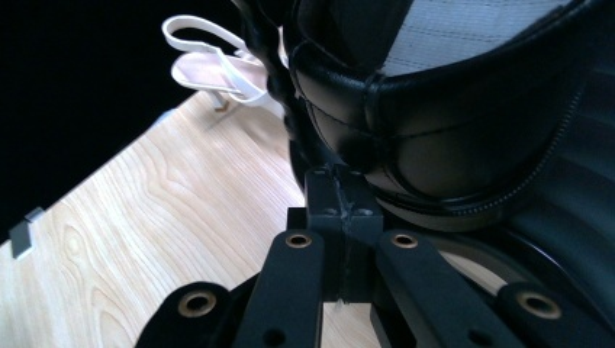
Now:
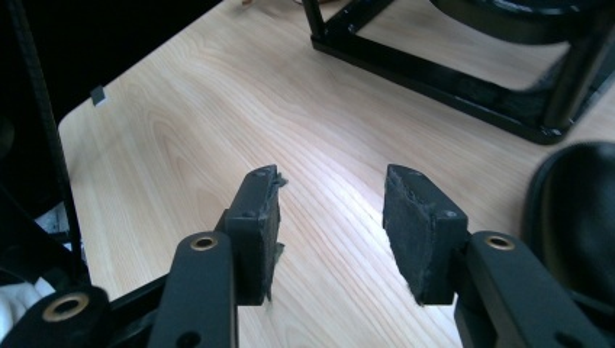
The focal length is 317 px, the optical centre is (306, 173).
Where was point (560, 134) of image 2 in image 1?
out of view
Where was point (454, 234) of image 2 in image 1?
on the gripper
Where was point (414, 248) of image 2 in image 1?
on the gripper
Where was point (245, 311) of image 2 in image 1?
out of view
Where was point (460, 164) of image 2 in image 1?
out of view
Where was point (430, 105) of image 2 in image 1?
out of view
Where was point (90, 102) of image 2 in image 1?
[9, 250]
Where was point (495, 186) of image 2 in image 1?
out of view
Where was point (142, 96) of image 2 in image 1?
[84, 254]
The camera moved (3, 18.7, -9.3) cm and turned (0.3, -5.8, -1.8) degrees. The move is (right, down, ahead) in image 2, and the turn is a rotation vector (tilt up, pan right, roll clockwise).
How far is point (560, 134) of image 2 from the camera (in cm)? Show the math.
Same point in image 1: out of view, so can't triangulate
Depth by eye ≈ 21.2 cm
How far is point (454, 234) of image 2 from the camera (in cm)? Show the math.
Same point in image 1: it moves with the camera, so can't triangulate
Depth by eye ≈ 7.3 cm
